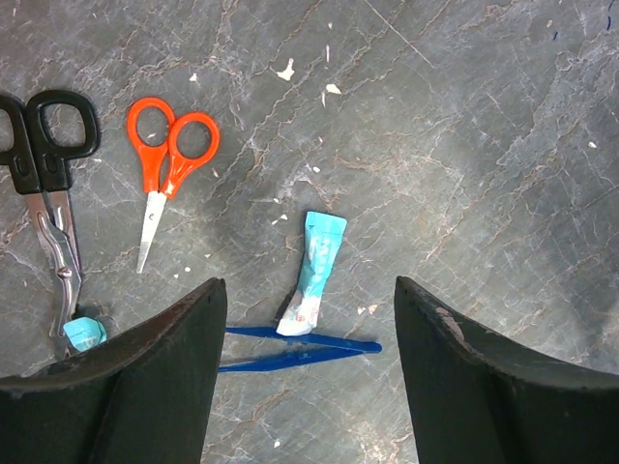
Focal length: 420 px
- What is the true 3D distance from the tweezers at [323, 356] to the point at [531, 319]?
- Around 139 mm, point to point.
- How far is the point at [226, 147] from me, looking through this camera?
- Close to 217 mm.
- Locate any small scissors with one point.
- [170, 156]
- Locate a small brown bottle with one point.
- I can't answer that: there isn't a small brown bottle in the photo.
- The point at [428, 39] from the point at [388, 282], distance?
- Straight line: 136 mm.
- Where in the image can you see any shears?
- [27, 145]
